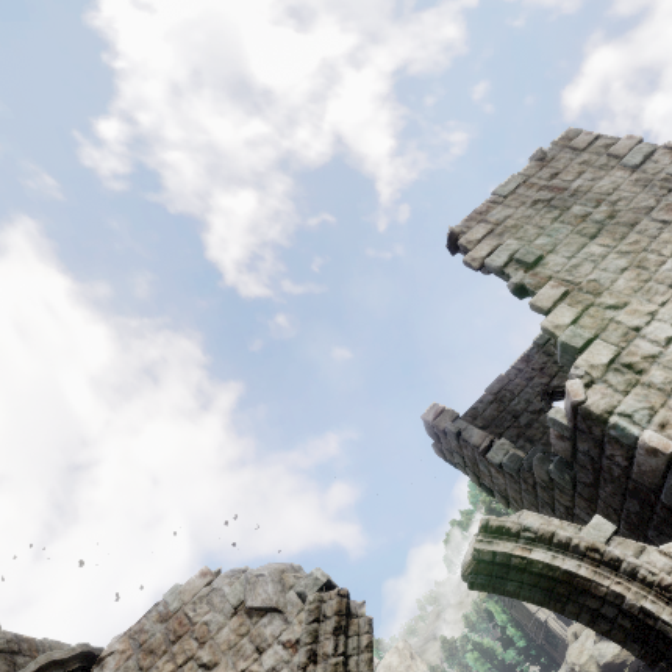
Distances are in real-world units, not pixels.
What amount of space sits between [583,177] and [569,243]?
1.97 meters

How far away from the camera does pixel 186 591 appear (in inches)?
255

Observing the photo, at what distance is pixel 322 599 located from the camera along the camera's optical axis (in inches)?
224

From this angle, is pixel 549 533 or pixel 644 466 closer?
pixel 549 533

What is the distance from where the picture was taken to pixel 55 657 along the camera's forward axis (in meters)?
6.31

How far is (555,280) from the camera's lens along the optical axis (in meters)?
7.77

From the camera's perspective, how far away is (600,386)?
6261 mm

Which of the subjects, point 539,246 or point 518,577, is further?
point 539,246

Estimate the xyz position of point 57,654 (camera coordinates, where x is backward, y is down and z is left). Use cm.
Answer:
(-636, 383, 329)

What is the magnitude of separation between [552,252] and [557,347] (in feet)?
6.53

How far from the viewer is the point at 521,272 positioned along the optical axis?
26.6 feet

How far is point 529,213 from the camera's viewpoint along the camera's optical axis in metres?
9.10

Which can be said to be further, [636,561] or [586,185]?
[586,185]

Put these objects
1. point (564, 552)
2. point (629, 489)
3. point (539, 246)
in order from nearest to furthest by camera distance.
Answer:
point (564, 552), point (629, 489), point (539, 246)

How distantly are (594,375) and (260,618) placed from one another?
5.19 meters

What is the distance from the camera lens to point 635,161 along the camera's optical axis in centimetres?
894

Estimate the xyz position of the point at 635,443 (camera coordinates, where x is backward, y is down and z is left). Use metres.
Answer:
(-5.75, 1.32, -3.72)

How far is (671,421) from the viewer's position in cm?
563

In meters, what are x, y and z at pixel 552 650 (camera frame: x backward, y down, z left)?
(-38.82, 26.11, -18.06)

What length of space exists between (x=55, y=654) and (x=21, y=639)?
1.00m

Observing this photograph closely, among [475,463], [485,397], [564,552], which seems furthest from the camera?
[485,397]

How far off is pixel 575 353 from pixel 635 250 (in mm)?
2331

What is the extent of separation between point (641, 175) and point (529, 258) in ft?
9.74
